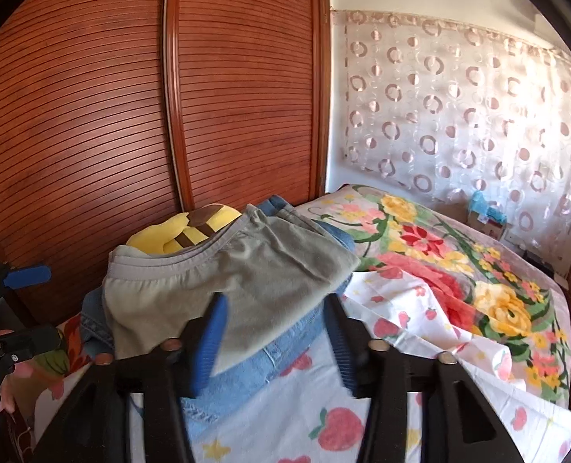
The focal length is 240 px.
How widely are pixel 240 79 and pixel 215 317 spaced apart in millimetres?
835

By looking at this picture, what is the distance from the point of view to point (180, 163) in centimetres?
67.9

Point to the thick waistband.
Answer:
(167,260)

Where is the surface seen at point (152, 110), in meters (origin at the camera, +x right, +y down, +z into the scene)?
(-0.368, -0.348, 0.565)

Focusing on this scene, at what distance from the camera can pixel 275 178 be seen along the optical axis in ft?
3.366

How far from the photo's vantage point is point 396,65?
4.454 feet

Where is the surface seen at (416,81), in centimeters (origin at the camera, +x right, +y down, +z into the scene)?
(92.8, -106.1, 131.8)

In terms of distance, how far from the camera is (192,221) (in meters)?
0.592

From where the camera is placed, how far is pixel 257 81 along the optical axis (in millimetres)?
766

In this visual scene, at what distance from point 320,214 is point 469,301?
0.673m

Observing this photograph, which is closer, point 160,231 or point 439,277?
point 160,231

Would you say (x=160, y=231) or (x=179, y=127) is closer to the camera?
(x=160, y=231)

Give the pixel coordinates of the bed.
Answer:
(355, 432)

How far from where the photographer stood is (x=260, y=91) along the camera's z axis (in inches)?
31.16

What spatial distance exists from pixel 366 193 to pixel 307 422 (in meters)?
1.178

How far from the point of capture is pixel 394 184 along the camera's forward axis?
5.912ft

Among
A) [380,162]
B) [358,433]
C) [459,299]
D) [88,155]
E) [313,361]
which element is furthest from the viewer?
[380,162]

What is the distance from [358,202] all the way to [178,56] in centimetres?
95.9

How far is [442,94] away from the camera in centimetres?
123.6
